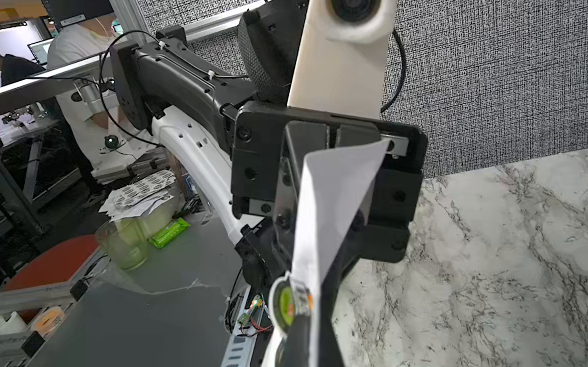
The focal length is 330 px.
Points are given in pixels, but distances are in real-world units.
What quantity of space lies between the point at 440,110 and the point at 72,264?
1209 mm

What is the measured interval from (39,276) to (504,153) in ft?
4.68

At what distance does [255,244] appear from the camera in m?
0.45

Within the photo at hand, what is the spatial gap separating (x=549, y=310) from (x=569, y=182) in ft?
0.91

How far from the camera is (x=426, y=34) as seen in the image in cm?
62.9

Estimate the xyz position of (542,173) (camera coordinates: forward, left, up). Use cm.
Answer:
(60.8, -47.3, 2.1)

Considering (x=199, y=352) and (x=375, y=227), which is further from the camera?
(x=199, y=352)

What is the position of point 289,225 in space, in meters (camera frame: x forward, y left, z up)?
(0.141, 0.002, -0.015)

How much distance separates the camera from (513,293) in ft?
1.45

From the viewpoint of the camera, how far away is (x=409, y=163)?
0.17 meters

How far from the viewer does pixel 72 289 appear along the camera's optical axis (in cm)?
75.2

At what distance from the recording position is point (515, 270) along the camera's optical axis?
0.47 meters

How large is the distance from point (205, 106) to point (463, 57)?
1.809 ft

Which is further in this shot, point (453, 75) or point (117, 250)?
point (117, 250)

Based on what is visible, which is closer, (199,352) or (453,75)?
(199,352)

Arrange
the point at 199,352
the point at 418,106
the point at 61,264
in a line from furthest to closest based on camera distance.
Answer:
the point at 61,264, the point at 418,106, the point at 199,352

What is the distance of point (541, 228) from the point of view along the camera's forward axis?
20.10 inches

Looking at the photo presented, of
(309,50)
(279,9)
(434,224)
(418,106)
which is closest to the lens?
(309,50)

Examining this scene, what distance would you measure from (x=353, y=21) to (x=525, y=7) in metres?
0.66

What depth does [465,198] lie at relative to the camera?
620 millimetres

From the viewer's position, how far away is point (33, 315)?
76.5 centimetres

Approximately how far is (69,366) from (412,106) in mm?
773

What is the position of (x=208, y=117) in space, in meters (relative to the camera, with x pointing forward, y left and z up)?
(0.346, 0.087, 0.065)
